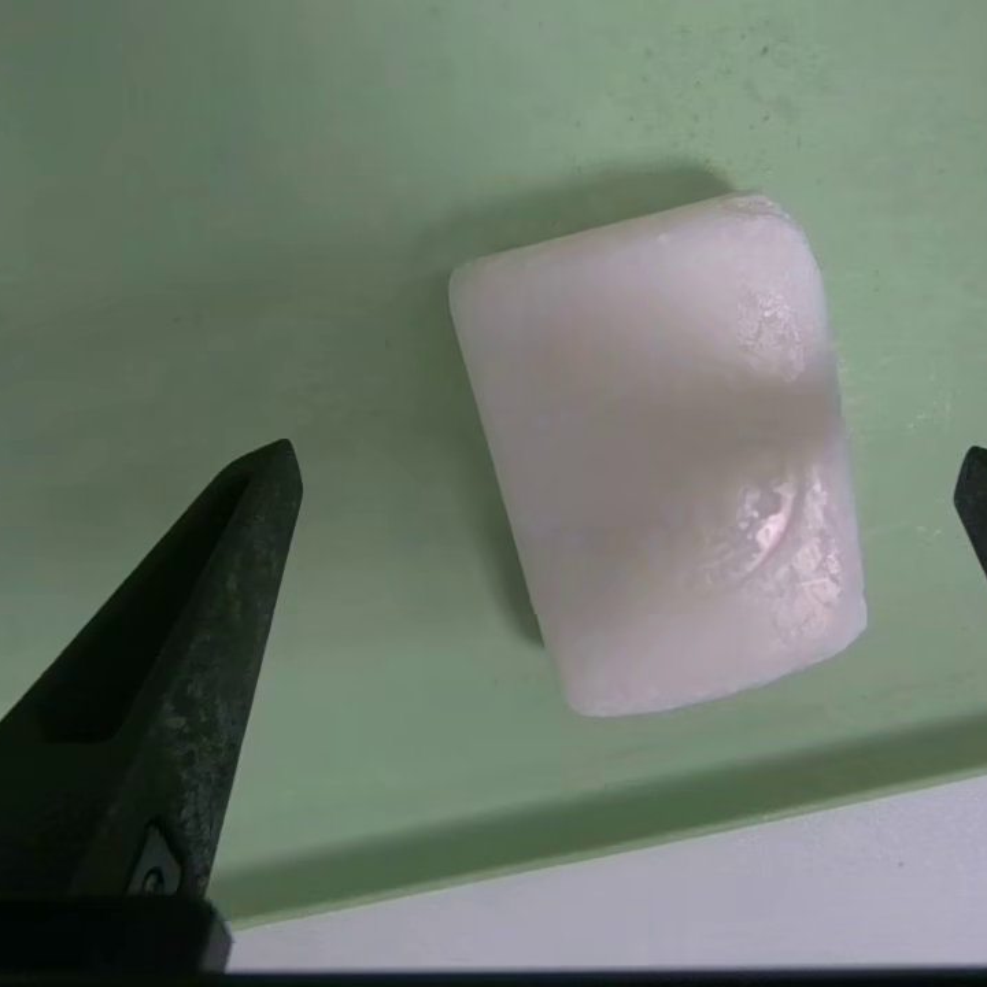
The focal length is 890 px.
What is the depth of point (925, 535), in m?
0.185
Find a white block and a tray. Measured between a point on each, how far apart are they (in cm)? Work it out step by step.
White block: pixel (643, 326), depth ≈ 14.2 cm
Tray: pixel (82, 228), depth ≈ 15.8 cm
Offset across the image ≈ 10.1 cm
Depth offset = 15.8 - 14.2 = 1.6 cm
Straight-line distance = sqrt(offset across the image^2 + depth offset^2) = sqrt(10.1^2 + 1.6^2) = 10.2 cm
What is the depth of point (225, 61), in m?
0.151
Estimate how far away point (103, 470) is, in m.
0.170
